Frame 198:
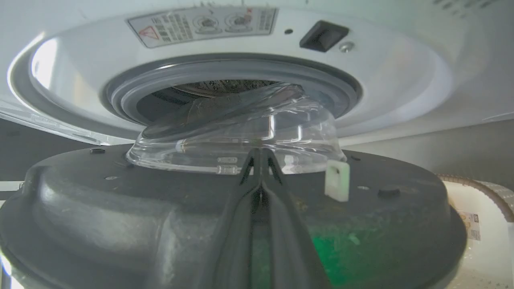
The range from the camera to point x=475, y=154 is 38 centimeters.
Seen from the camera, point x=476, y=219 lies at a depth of 37 centimeters.
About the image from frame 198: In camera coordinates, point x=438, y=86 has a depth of 17 centimeters.
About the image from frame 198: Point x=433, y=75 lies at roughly 15 centimeters from the camera.
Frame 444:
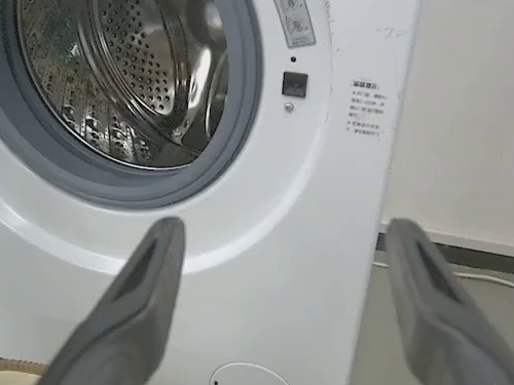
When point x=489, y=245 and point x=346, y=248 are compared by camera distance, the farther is point x=489, y=245.
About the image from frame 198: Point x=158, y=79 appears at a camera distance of 15 centimeters.
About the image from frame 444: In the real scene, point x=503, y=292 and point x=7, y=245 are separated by 88 centimeters, point to point.
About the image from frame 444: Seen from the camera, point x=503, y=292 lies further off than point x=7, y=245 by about 36 centimeters.
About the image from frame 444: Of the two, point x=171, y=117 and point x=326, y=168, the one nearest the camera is point x=326, y=168.
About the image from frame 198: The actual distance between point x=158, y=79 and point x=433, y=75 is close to 22 centimeters.
